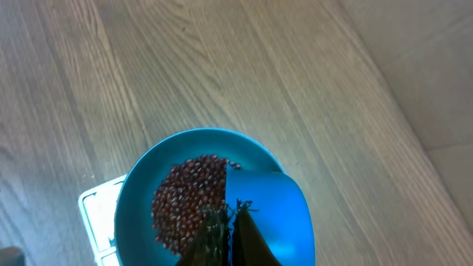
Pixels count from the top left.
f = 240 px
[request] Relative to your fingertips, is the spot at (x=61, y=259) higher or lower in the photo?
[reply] Lower.
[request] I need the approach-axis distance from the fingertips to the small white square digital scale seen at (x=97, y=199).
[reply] 156 millimetres.
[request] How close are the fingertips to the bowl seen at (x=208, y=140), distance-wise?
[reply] 166 millimetres.
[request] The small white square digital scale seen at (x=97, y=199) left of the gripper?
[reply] Yes.
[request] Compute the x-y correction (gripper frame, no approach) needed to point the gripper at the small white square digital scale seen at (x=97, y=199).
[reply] Left by 167 millimetres / down by 124 millimetres.
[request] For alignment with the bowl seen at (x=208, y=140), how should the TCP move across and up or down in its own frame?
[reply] Left by 29 millimetres / down by 44 millimetres.
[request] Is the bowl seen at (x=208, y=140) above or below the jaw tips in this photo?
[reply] Above.
